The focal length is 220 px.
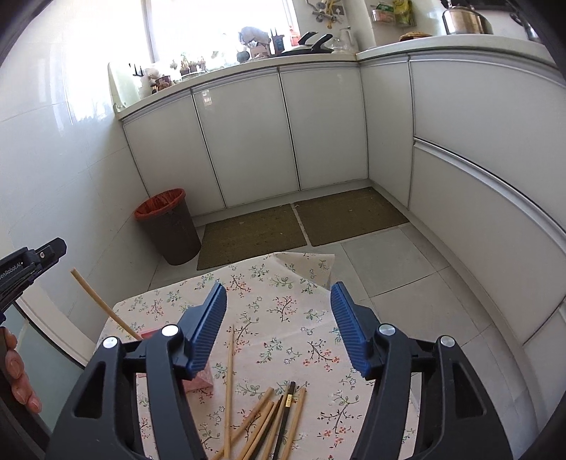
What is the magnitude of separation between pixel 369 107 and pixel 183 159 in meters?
0.939

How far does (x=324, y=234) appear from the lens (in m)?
0.942

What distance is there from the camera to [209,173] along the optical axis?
1.010 m

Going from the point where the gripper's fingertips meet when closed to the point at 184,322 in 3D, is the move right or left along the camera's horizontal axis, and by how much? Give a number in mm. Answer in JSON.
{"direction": "left", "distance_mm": 42}

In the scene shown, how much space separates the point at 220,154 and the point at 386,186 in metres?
0.824

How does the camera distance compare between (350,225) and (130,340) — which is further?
(350,225)

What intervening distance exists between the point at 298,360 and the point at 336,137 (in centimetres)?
99.9

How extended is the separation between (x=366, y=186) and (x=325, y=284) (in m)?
0.878

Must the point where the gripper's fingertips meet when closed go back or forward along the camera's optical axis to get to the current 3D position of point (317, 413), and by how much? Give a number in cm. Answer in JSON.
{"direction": "forward", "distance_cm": 8.5}

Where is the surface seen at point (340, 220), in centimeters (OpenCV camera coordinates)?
(29.0, -6.6, 100.5)

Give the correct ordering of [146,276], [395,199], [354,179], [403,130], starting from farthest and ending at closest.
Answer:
[354,179]
[395,199]
[146,276]
[403,130]

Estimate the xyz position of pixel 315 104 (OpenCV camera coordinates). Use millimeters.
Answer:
(167, -601, 880)

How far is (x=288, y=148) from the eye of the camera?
994 mm

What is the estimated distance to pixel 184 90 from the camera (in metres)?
0.754

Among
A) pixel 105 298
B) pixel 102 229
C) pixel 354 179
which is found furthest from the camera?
pixel 354 179

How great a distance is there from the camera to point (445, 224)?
0.595 m

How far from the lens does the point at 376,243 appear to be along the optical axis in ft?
2.730

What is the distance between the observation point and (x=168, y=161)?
0.936 metres

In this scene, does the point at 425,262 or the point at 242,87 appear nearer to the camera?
the point at 425,262

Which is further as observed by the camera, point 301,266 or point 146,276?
point 146,276

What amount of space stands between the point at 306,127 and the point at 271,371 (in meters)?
0.979

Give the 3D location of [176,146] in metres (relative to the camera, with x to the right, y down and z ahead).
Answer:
(-0.491, -0.419, 0.900)

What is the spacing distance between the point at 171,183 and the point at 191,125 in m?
0.321

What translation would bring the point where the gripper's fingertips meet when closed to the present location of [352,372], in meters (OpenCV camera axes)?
(0.104, 0.162, 0.124)

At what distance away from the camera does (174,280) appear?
882 mm

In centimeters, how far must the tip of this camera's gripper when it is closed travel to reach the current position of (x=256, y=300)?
28.5

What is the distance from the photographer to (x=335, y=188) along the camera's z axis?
1.174 m
